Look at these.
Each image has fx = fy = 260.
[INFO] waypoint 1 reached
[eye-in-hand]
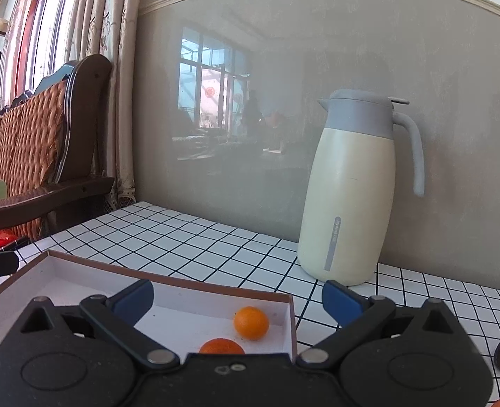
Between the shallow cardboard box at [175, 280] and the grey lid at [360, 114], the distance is 30 centimeters.
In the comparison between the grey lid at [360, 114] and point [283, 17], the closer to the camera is the grey lid at [360, 114].
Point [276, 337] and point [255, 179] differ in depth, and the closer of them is point [276, 337].
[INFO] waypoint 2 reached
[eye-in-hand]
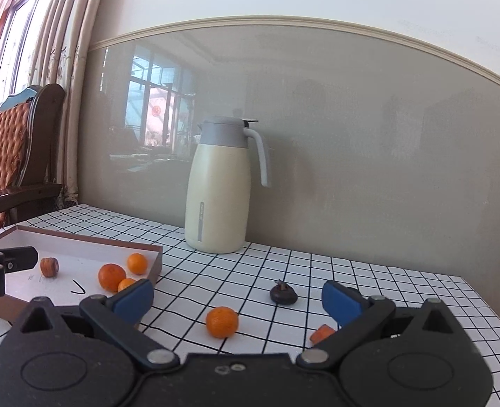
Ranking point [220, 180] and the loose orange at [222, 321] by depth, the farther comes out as point [220, 180].
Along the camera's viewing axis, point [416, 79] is 49 centimeters out.
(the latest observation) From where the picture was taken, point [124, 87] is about 67 centimeters away.
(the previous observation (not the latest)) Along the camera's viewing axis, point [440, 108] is 34 centimeters out.
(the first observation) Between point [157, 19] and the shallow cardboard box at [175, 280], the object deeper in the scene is point [157, 19].
